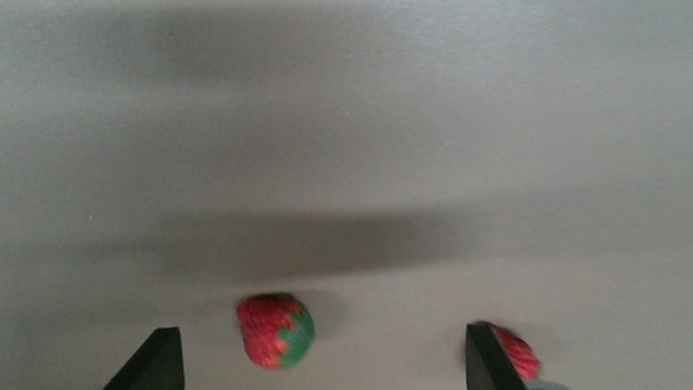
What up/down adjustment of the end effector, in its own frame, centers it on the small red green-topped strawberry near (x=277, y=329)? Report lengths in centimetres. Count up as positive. -2.4
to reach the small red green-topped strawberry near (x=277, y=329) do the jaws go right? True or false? false
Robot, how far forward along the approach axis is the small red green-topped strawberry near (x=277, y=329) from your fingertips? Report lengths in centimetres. 5.3
